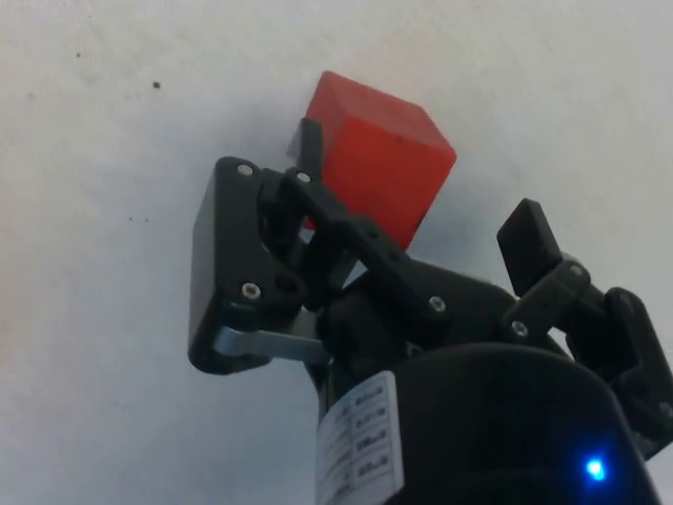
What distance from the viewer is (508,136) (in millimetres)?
305

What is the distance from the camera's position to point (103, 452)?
1.206ft

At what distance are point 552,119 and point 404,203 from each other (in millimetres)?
104

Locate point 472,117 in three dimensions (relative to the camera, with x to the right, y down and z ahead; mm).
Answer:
(62, -68, 296)

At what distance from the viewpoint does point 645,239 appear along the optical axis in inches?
14.16

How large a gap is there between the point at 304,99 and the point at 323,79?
0.01 m

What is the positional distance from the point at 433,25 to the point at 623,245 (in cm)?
17.4

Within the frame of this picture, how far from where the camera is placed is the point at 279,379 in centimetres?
36.3

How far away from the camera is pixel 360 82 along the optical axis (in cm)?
27.5

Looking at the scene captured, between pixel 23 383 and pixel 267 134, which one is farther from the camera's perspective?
pixel 23 383

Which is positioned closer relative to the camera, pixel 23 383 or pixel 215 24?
pixel 215 24

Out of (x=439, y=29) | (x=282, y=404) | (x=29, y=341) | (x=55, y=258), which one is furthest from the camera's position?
(x=282, y=404)

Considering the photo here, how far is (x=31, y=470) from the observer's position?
36.4cm

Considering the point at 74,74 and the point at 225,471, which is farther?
the point at 225,471

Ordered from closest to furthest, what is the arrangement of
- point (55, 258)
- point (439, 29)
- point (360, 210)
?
point (360, 210) < point (439, 29) < point (55, 258)

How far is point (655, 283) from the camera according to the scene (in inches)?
15.01

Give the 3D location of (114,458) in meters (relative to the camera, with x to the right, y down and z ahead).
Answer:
(-0.130, 0.112, 0.372)

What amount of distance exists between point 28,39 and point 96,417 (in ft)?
0.66

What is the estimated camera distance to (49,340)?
1.041ft

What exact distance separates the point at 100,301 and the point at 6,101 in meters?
0.10

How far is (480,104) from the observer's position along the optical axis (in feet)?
0.96

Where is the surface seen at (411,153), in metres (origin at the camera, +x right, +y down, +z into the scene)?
(0.027, -0.041, 0.237)

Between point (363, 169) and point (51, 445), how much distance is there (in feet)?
0.81
